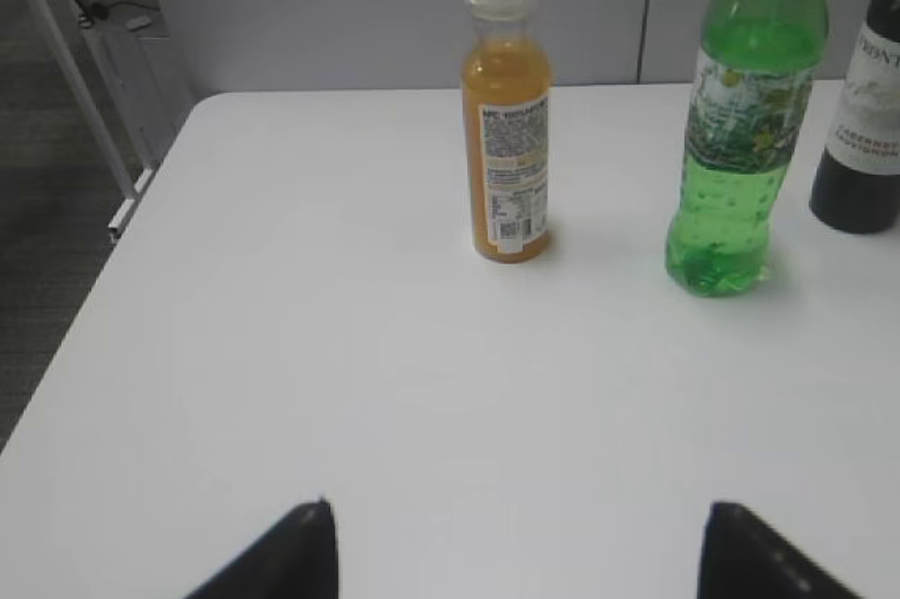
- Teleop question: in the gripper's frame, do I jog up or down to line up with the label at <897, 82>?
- up
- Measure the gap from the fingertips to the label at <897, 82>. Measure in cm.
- 42.9 centimetres
